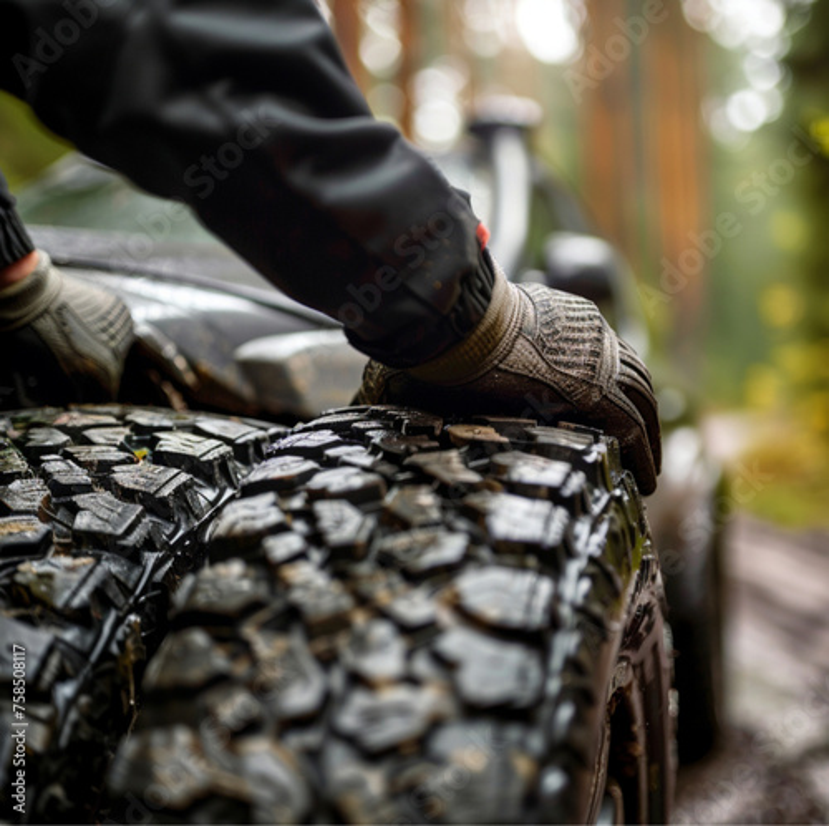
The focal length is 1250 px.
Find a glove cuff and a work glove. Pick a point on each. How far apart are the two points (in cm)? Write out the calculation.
Glove cuff: at (478, 339), depth ≈ 87.1 cm
Work glove: at (538, 372), depth ≈ 88.7 cm
Offset across the image ≈ 4.9 cm
Depth offset = 88.7 − 87.1 = 1.6 cm
Straight-line distance = √(offset across the image² + depth offset²) = √(4.9² + 1.6²) = 5.2 cm
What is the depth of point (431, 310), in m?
0.843
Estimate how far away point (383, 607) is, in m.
0.739
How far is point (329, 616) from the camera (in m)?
0.735
